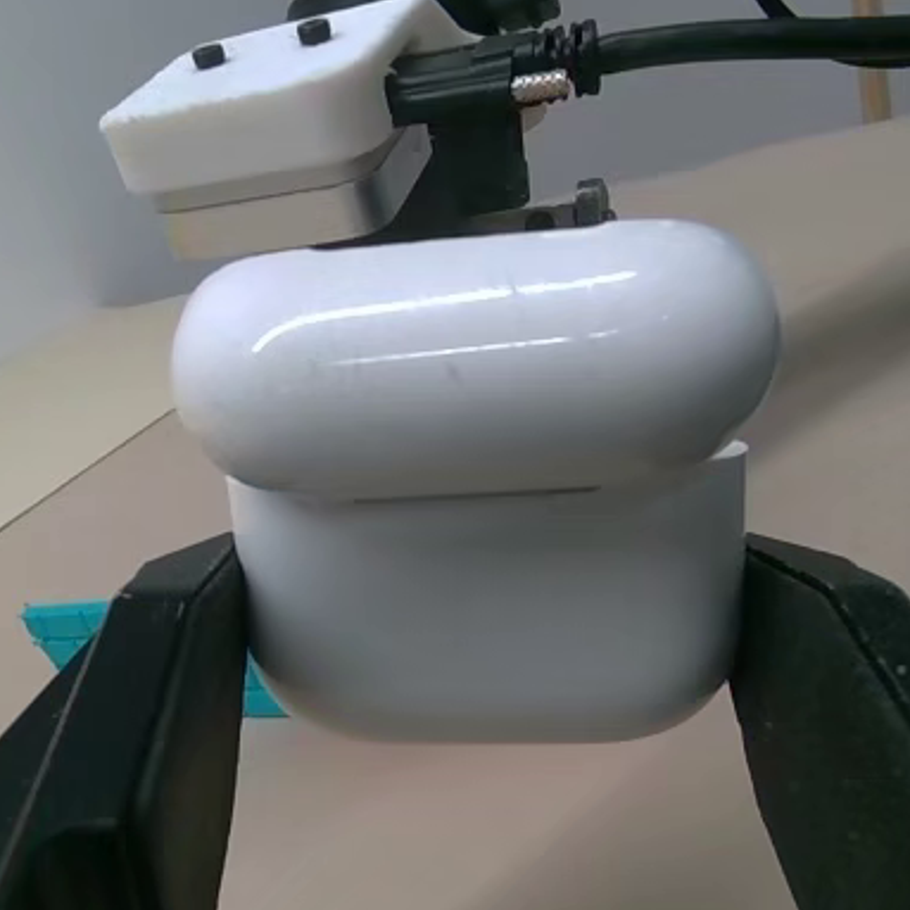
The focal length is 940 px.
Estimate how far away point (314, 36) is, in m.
0.135
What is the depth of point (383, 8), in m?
0.149
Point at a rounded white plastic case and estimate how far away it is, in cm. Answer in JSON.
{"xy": [469, 435], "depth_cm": 7.2}
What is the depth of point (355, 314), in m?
0.073
